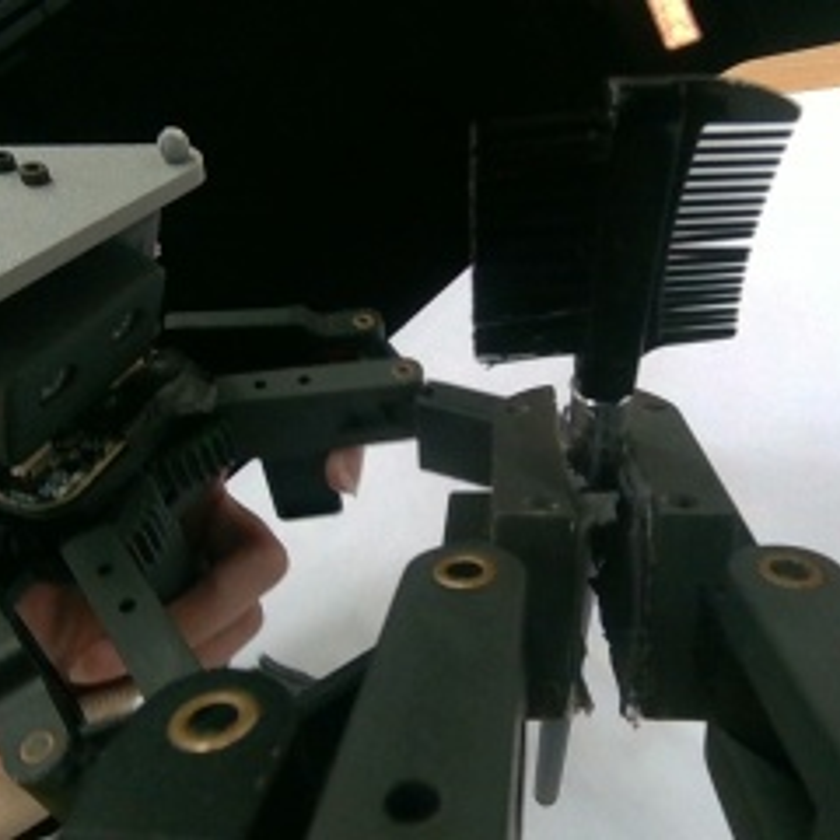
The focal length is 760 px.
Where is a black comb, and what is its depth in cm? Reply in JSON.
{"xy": [621, 187], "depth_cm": 7.4}
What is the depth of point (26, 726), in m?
0.123
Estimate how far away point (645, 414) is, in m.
0.101
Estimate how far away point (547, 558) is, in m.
0.079
